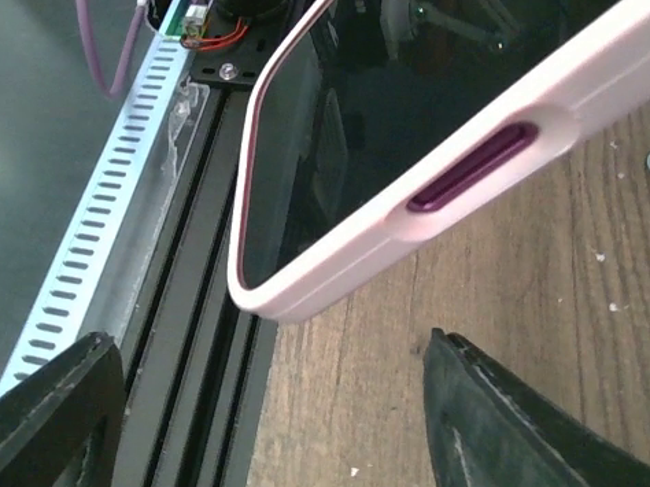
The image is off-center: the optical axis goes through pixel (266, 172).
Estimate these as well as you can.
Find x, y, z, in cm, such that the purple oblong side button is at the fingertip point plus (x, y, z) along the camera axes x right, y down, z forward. (2.7, -3.8, -3.2)
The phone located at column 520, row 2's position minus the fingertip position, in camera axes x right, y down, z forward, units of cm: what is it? (3.2, -5.7, -2.5)
